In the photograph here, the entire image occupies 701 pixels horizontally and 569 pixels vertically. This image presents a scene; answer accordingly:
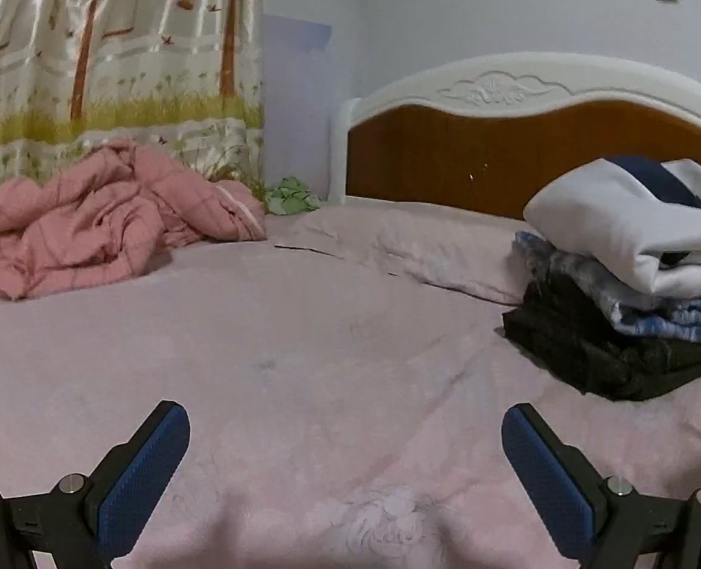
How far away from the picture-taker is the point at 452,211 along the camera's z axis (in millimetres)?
845

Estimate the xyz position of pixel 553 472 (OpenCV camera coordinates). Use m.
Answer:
(0.049, 0.045, 0.071)

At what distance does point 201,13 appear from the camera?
2.856 ft

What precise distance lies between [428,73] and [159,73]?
2.737 ft

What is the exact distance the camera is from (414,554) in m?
0.145

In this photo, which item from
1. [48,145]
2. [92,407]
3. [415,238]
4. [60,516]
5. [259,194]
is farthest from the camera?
[259,194]

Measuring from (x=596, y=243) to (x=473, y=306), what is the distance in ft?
0.741

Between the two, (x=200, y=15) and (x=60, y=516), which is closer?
(x=60, y=516)

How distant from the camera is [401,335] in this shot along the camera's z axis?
1.356 feet

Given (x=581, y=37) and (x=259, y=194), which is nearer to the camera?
(x=581, y=37)

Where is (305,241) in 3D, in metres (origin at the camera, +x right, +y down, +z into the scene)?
(-0.100, -0.097, 0.819)

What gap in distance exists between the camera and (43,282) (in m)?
0.472

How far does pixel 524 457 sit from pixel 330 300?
440 millimetres

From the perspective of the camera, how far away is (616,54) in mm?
594

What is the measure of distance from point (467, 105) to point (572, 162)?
14.36 inches

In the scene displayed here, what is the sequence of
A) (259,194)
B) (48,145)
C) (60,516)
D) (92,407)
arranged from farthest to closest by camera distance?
(259,194), (48,145), (92,407), (60,516)

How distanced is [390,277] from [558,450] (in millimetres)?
550

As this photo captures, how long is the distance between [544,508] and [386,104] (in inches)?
52.13

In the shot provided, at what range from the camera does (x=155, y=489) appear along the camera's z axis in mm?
77

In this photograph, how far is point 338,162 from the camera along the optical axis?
4.701ft

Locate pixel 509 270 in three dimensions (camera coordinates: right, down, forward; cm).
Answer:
(23.1, -2.1, 50.7)

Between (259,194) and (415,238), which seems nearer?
(415,238)

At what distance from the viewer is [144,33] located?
0.812 metres
